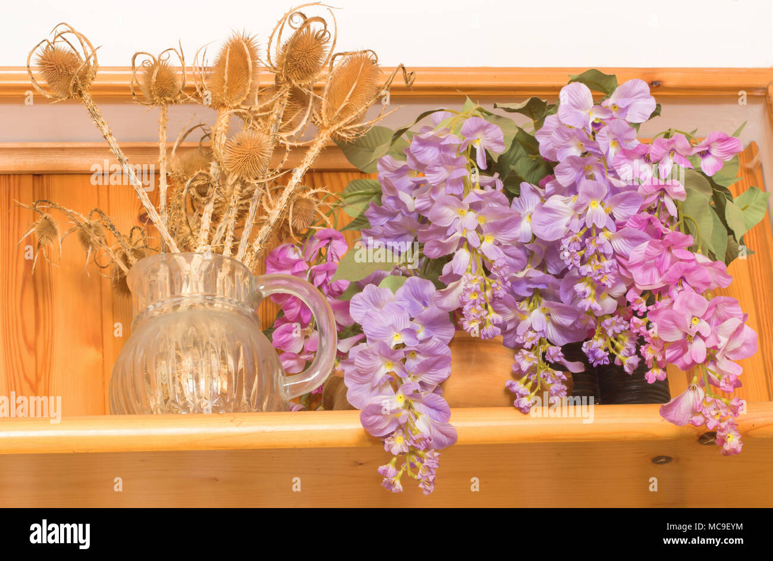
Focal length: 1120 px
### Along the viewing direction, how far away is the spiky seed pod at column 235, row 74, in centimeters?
98.8 centimeters

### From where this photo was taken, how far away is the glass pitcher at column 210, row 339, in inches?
36.5 inches

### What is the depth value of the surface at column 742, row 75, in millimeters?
1238 millimeters

